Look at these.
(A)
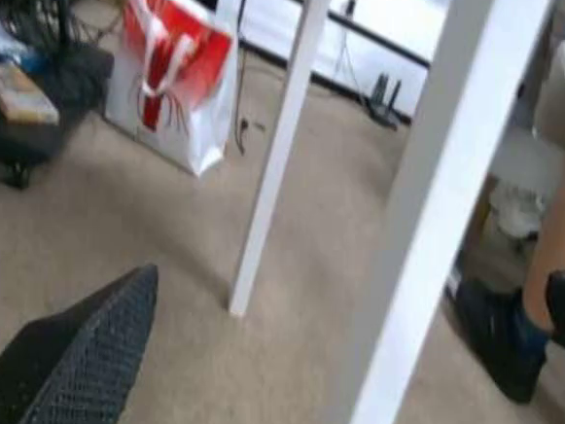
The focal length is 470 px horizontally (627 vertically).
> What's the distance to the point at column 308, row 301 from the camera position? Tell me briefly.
Around 100 cm.
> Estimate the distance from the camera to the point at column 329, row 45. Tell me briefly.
Roughly 290 cm.
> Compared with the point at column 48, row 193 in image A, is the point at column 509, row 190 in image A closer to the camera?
No.
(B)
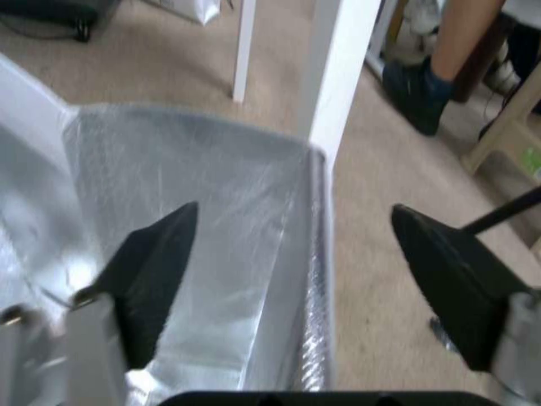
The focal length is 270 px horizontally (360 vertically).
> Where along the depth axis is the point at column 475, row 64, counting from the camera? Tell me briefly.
About 115 cm from the camera.
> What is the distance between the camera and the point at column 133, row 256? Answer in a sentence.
It's roughly 9 cm from the lens.
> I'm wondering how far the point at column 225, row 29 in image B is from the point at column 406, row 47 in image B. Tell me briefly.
Around 101 cm, point to point.
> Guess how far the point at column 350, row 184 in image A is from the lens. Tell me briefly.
Looks like 172 cm.
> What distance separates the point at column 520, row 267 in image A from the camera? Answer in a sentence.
I'd estimate 169 cm.
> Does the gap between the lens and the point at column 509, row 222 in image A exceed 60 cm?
Yes.
